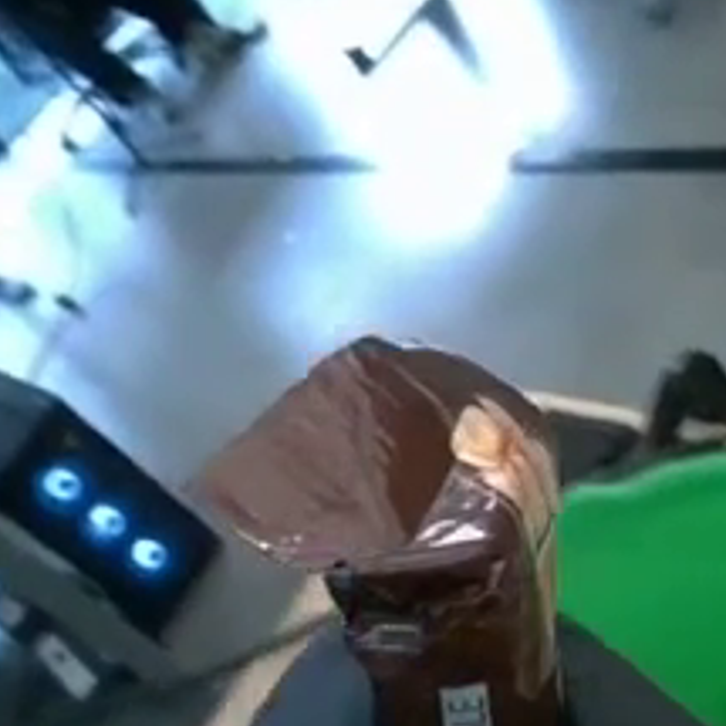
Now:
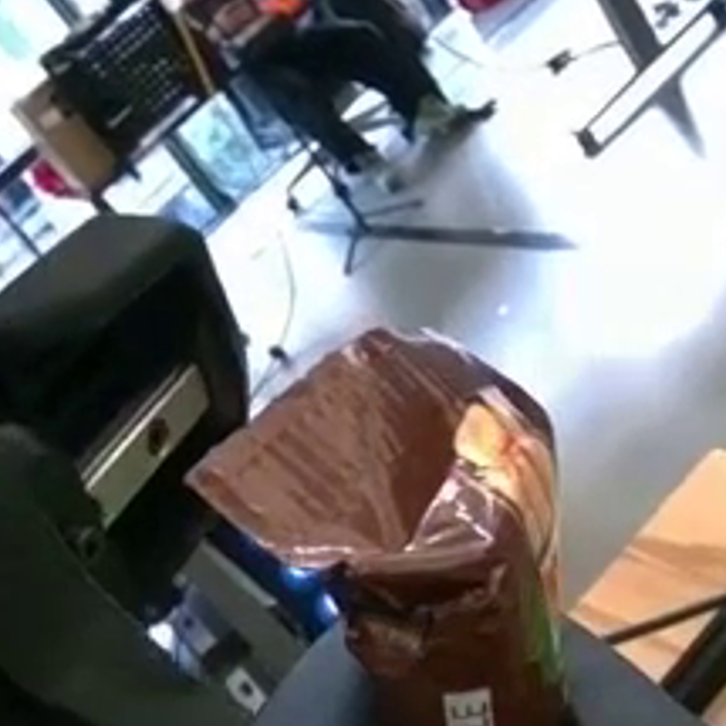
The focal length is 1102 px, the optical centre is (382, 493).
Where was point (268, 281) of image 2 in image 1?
[50, 228]
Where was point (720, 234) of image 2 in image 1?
[497, 146]
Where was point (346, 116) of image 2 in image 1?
[111, 46]
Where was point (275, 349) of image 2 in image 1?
[63, 299]
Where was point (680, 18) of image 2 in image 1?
out of view
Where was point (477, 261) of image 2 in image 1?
[262, 190]
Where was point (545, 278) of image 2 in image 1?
[330, 202]
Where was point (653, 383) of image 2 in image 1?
[440, 299]
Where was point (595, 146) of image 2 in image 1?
[369, 64]
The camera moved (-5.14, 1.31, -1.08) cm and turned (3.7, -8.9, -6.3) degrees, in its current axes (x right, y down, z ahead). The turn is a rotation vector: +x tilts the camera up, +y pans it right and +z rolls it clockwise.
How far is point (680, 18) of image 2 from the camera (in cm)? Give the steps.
Match in image 1: out of view, so can't triangulate
Estimated depth ~ 359.3 cm
